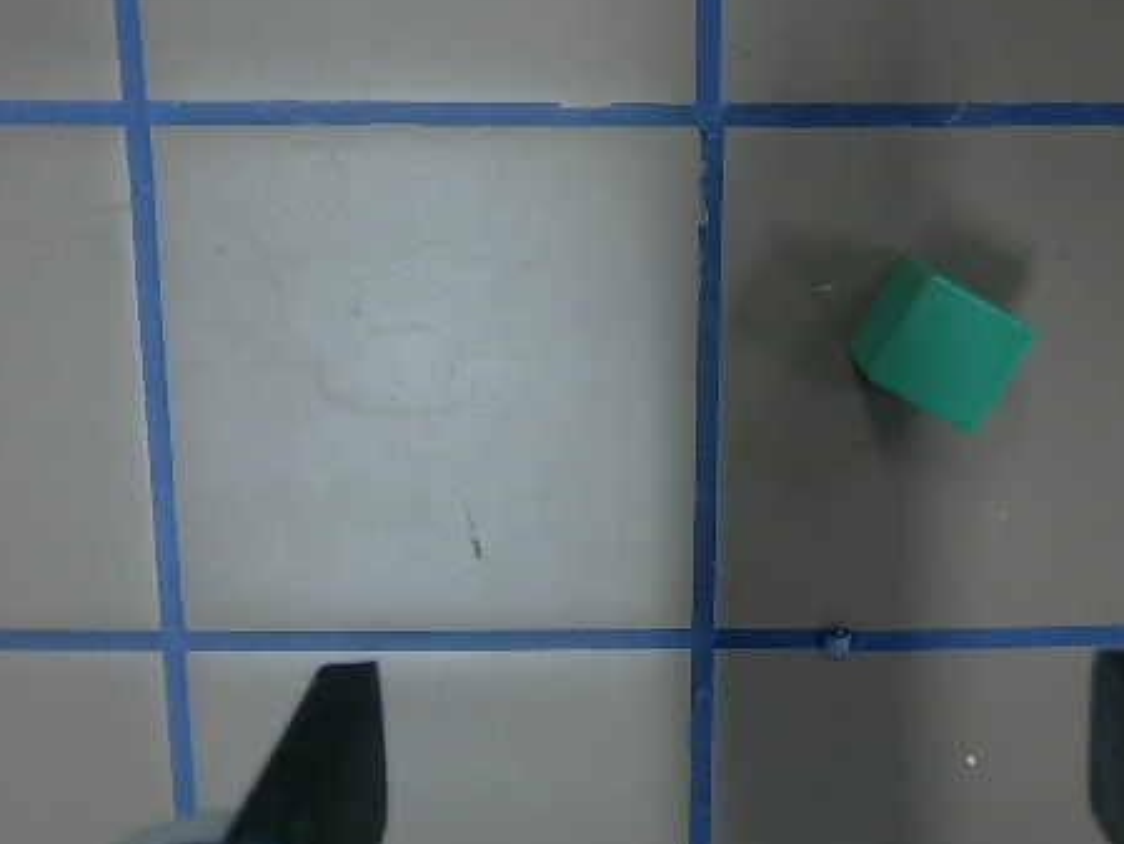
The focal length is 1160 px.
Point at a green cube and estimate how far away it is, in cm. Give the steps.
Pixel: (934, 341)
Edges: (872, 309), (1005, 385)
Apparent size = sqrt((1005 - 872)^2 + (385 - 309)^2) = 153 px
Physical size: about 6.1 cm
Depth = focal length * physical size / apparent size = 1160 * 6.1 / 153 = 46.2 cm
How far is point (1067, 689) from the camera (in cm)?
53.9
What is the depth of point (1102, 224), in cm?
49.8
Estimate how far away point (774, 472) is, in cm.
51.7
